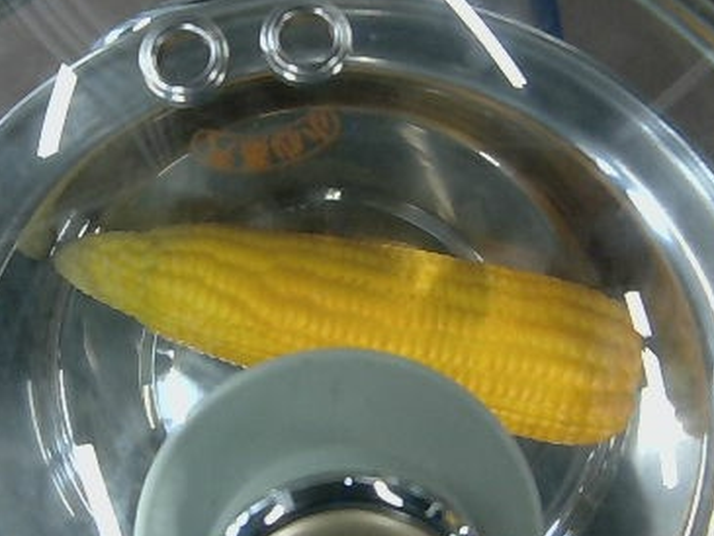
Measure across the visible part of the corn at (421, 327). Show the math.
Physical size ≈ 16.4 cm
Opposite edges: (76, 240), (639, 382)
Apparent size = √((639 − 76)² + (382 − 240)²) = 581 px
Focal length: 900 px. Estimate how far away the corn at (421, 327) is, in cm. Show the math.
Distance = focal length × physical size ÷ apparent size = 900 × 16.4 ÷ 581 = 25.4 cm
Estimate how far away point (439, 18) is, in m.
0.196
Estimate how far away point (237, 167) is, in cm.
24.1
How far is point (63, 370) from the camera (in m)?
0.254
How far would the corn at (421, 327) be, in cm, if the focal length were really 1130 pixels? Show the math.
Distance = focal length × physical size ÷ apparent size = 1130 × 16.4 ÷ 581 = 31.9 cm
